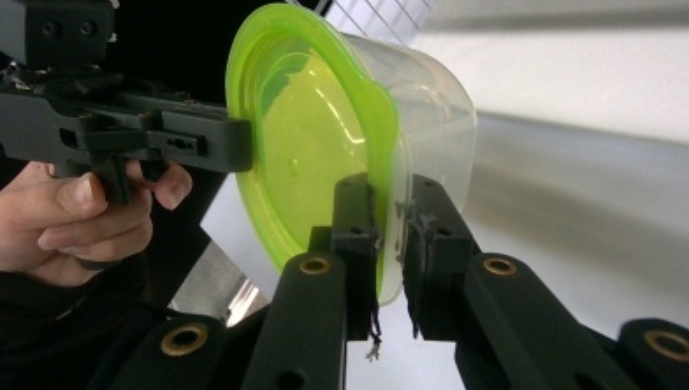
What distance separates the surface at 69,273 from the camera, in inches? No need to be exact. Approximately 9 inches.
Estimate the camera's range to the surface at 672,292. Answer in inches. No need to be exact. About 8 inches.
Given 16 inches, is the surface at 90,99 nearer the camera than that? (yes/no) yes
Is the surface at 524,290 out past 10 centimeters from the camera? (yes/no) no
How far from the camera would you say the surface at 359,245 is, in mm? 78 millimeters or so.
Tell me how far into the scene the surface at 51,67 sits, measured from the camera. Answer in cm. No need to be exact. 18 centimeters or so.
